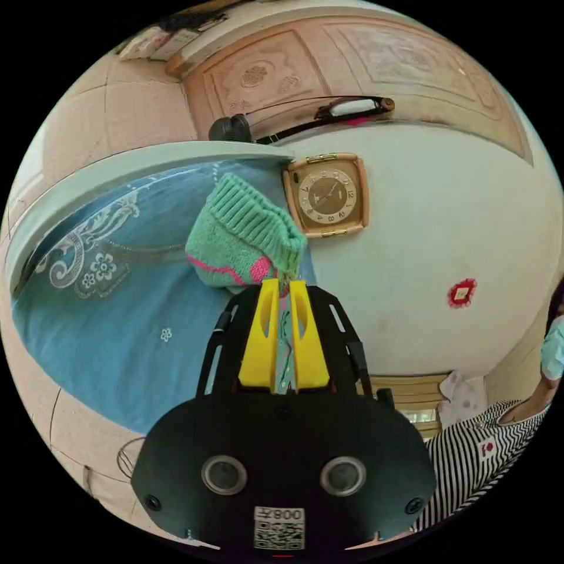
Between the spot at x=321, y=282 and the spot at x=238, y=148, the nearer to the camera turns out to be the spot at x=238, y=148.
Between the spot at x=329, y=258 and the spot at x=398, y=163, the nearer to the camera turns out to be the spot at x=398, y=163.
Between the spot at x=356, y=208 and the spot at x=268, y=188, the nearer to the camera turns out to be the spot at x=268, y=188.
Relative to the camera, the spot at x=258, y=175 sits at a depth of 49.7 centimeters.
